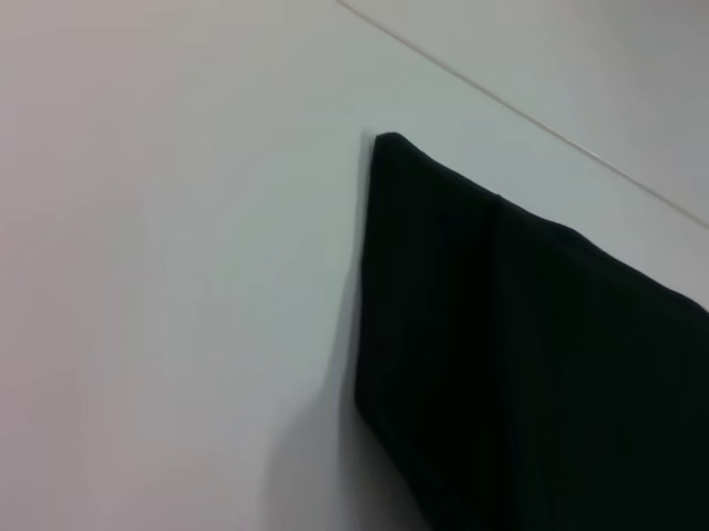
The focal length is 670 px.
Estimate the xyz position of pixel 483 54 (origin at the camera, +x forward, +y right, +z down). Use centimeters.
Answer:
(41.3, 8.3, -13.1)

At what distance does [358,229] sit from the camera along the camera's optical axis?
0.892 feet

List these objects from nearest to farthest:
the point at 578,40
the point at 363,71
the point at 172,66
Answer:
the point at 172,66
the point at 363,71
the point at 578,40

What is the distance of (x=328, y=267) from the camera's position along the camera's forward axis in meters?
0.252

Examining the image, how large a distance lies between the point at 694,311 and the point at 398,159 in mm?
189

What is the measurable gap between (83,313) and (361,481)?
0.097m

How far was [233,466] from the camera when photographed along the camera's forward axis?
0.625 feet

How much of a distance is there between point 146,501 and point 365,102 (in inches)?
8.37

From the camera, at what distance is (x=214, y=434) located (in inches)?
7.58

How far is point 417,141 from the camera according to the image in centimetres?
32.8

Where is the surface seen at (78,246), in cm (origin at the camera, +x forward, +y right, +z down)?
(20.2, -8.0, -0.7)

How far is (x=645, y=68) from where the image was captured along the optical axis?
0.553 meters

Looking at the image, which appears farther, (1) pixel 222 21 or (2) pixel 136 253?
(1) pixel 222 21

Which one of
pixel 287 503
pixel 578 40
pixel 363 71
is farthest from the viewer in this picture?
pixel 578 40

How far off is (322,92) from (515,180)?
4.58 inches

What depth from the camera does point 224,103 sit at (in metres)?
0.270

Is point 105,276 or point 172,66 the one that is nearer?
point 105,276

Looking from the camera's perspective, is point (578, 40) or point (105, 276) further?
point (578, 40)

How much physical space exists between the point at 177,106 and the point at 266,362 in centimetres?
10.7

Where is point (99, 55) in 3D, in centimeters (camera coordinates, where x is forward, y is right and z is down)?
(24.8, -9.0, -7.8)

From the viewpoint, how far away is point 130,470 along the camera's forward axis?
0.175 metres

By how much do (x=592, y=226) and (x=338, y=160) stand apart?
164 mm

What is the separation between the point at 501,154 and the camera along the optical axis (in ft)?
1.194
